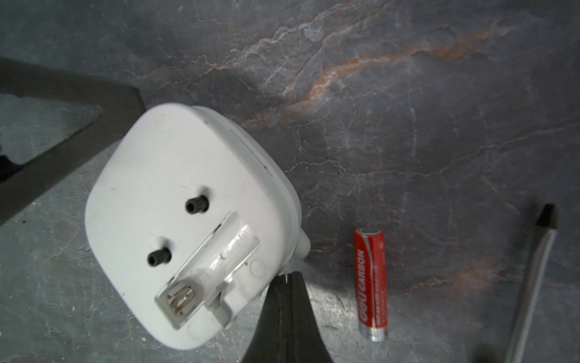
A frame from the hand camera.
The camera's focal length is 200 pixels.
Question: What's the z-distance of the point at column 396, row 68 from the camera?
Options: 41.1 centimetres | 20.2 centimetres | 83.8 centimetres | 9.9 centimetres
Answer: 9.9 centimetres

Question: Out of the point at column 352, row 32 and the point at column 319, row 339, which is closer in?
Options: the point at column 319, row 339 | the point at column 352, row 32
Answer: the point at column 319, row 339

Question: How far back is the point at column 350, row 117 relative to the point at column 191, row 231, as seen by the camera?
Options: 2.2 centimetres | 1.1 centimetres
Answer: 2.2 centimetres

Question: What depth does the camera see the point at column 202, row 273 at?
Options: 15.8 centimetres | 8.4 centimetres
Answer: 8.4 centimetres

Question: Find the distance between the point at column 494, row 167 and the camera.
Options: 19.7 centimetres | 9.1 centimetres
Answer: 9.1 centimetres

